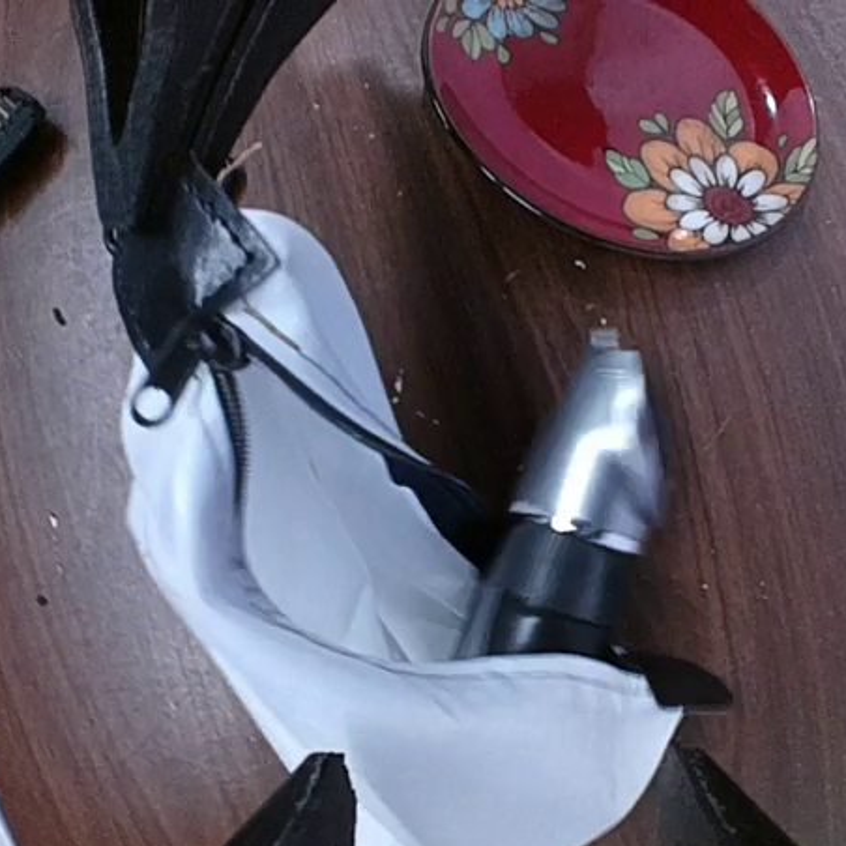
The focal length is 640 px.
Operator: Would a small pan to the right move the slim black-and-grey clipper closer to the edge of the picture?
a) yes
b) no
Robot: b
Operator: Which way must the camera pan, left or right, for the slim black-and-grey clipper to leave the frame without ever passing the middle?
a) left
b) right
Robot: a
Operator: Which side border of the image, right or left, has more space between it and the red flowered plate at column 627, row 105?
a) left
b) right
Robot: a
